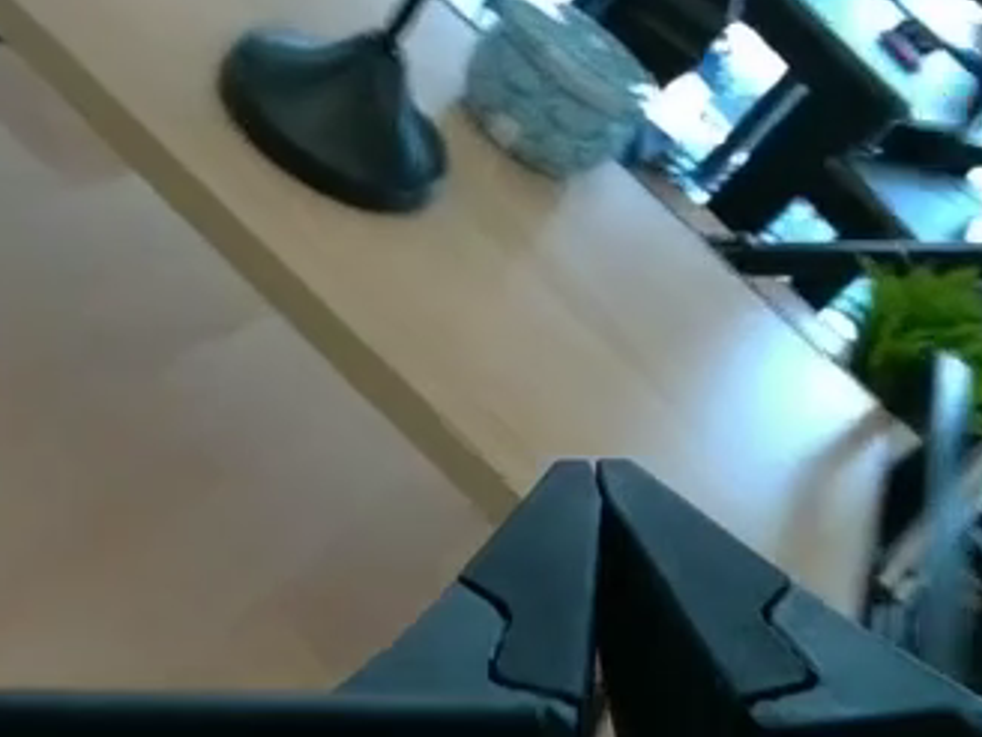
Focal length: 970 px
(1) How wide is the blue patterned holder at pixel (558,82), for grasping purposes?
[A] 6.2 centimeters
[B] 8.9 centimeters
Solution: A
(2) what is distance of the blue patterned holder at pixel (558,82) to the camera
[A] 31.5 centimeters
[B] 19.2 centimeters
[C] 11.8 centimeters
[D] 51.5 centimeters
Solution: A
(3) Find the depth of the black stemmed holder at pixel (318,100).
[A] 25.1 centimeters
[B] 44.6 centimeters
[C] 7.9 centimeters
[D] 14.1 centimeters
Solution: A
